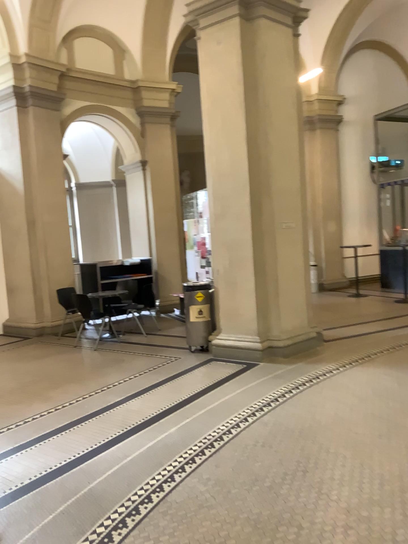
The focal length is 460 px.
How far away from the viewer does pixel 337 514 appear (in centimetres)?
238

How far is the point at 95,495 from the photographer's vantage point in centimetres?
271

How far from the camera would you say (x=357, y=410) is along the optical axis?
370 centimetres

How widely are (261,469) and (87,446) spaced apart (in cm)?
133

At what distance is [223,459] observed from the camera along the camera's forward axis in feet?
9.98

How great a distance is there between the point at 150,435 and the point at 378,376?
2.34 meters

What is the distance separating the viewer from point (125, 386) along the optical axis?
4703 millimetres

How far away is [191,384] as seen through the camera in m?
4.64

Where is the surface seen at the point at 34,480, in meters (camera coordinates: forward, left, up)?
(2.93, 1.10, -1.35)

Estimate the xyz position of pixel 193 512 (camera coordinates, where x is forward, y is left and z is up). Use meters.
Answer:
(2.48, 0.06, -1.32)

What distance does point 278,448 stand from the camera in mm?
3141

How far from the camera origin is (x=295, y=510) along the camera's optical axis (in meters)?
2.44

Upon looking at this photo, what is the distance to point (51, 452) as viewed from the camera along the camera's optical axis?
10.9ft

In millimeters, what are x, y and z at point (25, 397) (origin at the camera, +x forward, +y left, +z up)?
(4570, 1799, -1273)
